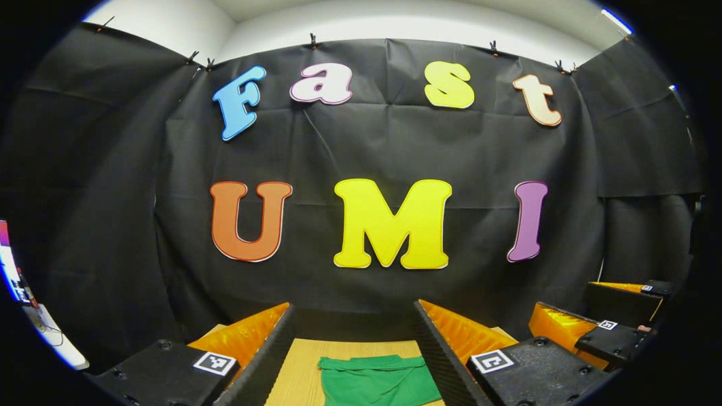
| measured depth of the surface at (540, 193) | 21 in |
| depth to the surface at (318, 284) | 22 in |
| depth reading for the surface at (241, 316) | 22 in |
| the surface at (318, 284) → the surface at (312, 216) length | 9 in |
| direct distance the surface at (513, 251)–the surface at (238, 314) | 37 in |
